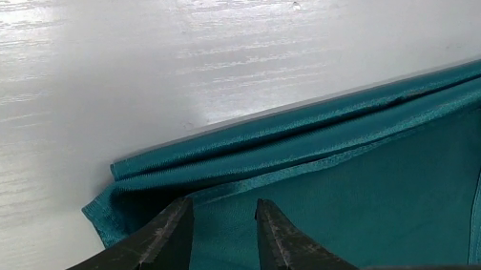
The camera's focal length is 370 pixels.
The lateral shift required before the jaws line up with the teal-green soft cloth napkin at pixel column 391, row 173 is 9.1 centimetres to the right.
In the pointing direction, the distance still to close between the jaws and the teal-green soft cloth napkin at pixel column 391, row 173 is 4.4 centimetres.
